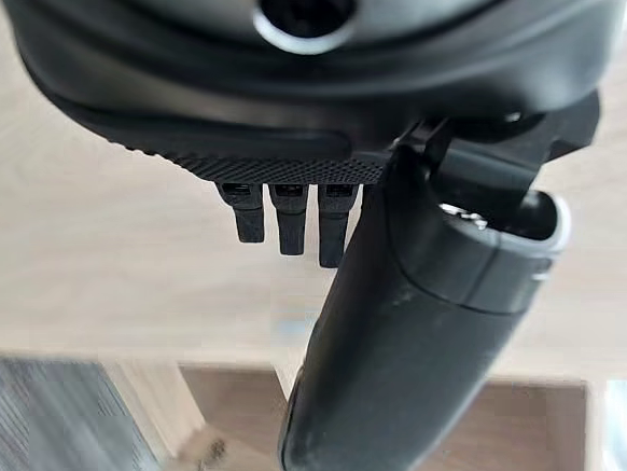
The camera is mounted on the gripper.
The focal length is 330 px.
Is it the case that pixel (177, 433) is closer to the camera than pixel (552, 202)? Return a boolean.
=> false
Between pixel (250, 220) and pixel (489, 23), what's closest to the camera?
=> pixel (489, 23)
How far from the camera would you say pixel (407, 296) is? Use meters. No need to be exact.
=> 0.06
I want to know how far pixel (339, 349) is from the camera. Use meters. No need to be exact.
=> 0.08
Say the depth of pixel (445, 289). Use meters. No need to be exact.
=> 0.06
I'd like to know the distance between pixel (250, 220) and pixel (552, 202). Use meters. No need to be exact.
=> 0.13
